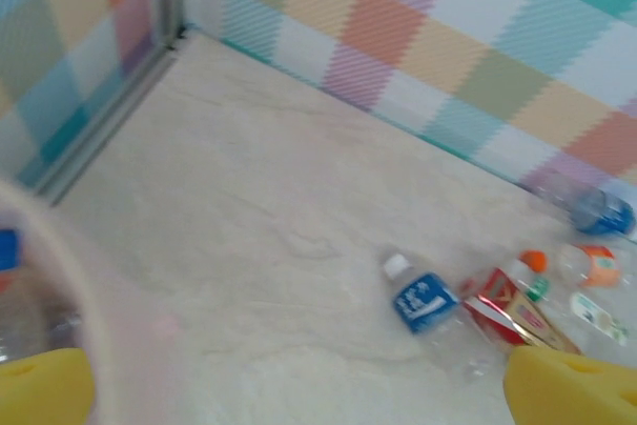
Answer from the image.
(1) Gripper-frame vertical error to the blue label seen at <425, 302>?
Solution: 8.5 inches down
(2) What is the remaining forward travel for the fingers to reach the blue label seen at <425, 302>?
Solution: 11.8 inches
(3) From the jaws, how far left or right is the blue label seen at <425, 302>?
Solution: 5.7 inches right
